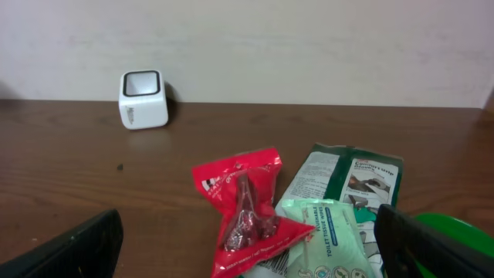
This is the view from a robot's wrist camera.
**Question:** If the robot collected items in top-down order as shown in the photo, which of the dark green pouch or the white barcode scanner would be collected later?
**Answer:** The dark green pouch.

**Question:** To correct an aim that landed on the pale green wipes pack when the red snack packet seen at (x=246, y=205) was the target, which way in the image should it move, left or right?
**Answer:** Left.

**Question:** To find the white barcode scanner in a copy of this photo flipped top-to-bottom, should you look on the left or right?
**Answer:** Left.

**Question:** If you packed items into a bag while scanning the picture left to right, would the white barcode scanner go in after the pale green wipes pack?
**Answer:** No.

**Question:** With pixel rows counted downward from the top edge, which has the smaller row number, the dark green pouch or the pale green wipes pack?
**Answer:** The dark green pouch.

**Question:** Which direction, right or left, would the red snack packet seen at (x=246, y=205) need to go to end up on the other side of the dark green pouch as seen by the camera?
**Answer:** Right.

